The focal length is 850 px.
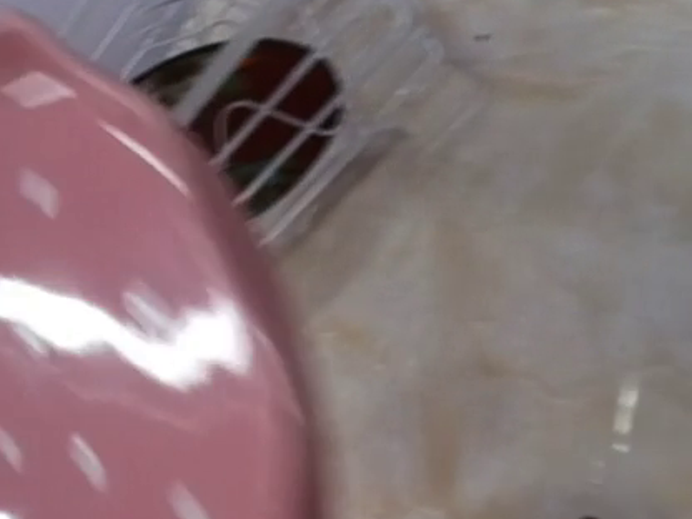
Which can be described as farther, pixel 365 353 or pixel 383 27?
pixel 383 27

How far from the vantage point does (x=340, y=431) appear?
38.7cm

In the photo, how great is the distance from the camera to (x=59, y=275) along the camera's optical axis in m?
0.183

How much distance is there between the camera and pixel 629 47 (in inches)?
13.57

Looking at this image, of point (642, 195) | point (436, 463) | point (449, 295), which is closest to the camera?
point (642, 195)

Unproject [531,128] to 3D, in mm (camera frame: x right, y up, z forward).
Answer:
(83, 59, 372)

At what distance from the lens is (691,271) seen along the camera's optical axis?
0.281 metres

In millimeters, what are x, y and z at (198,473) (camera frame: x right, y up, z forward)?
(-27, -40, 154)

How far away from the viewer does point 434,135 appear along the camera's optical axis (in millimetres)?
424

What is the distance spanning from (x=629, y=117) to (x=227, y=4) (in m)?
0.486

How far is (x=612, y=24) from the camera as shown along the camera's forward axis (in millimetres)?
358

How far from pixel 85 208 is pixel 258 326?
0.055 m

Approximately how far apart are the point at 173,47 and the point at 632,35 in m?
0.544

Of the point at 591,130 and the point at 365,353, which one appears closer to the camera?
the point at 591,130

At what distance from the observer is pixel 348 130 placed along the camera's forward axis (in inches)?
19.21

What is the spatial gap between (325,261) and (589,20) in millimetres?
183

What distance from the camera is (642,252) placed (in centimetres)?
30.0

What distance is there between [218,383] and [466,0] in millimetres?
354

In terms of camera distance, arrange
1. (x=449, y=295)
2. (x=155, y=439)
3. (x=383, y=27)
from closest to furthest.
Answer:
(x=155, y=439)
(x=449, y=295)
(x=383, y=27)

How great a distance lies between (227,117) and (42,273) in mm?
224

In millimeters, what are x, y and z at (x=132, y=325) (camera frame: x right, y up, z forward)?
(-43, -13, 167)

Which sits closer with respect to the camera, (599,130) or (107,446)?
(107,446)

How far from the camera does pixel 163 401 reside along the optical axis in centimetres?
16.2
